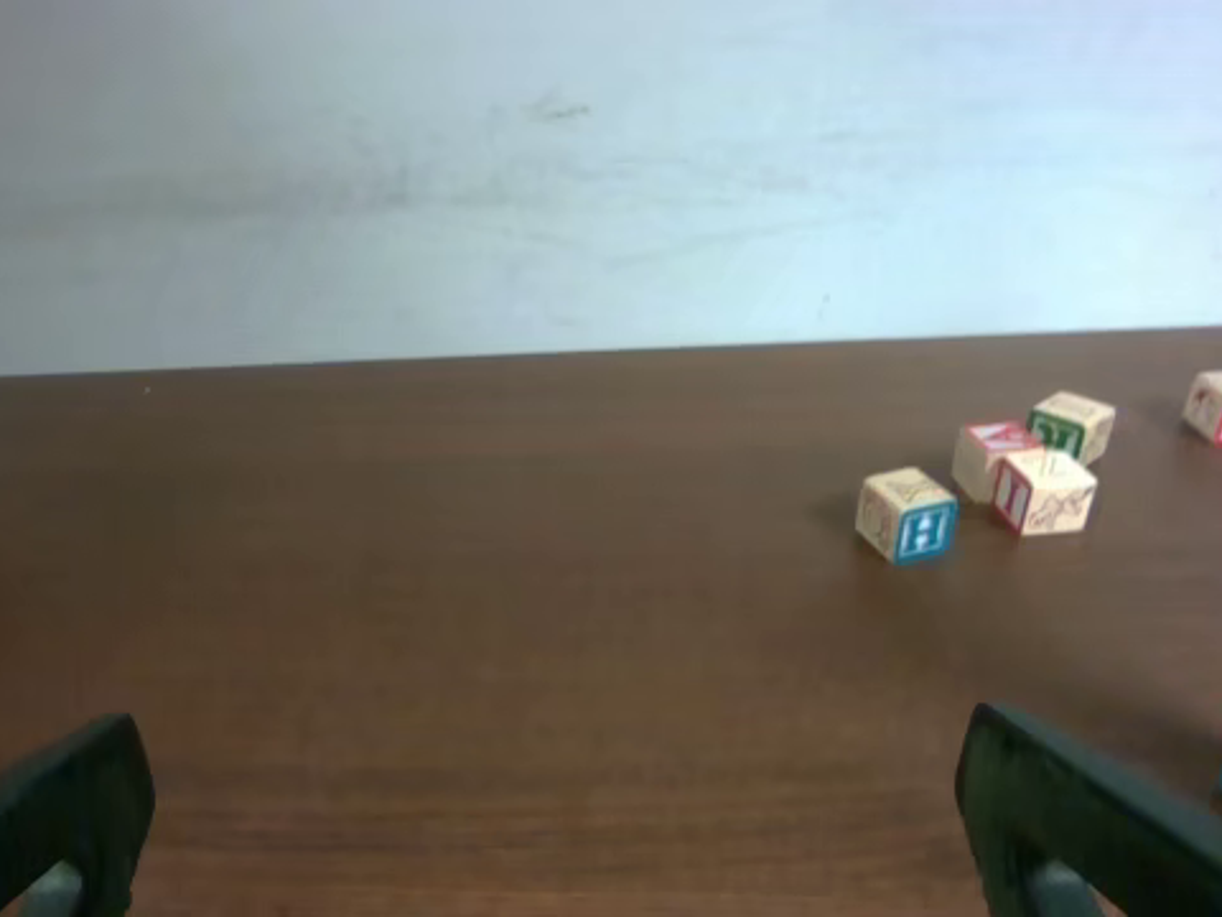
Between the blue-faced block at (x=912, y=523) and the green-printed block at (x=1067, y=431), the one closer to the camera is the blue-faced block.
